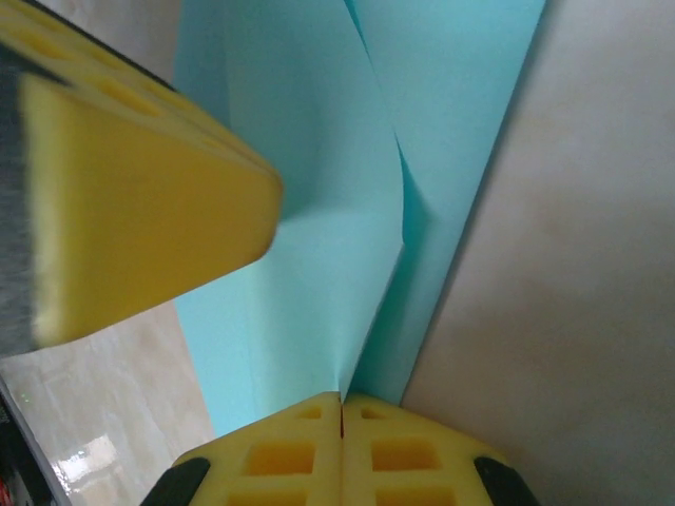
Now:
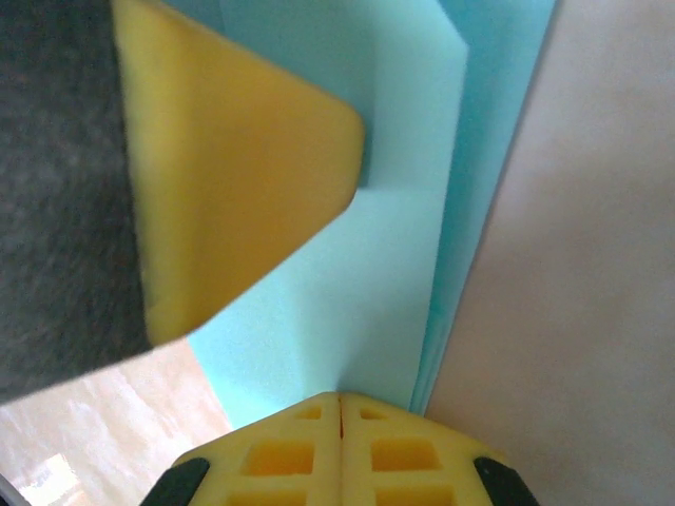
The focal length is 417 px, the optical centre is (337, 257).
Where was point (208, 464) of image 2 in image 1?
on the gripper
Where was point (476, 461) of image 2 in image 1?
on the gripper
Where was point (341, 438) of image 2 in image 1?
on the gripper
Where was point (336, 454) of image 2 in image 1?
on the gripper
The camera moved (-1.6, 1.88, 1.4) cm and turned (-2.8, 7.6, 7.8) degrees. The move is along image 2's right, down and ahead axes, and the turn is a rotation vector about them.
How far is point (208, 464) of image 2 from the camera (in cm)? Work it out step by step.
In image 1: it moves with the camera, so can't triangulate
Depth ~ 6.2 cm
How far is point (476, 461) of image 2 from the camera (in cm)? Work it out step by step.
In image 1: it moves with the camera, so can't triangulate
Depth ~ 6.3 cm
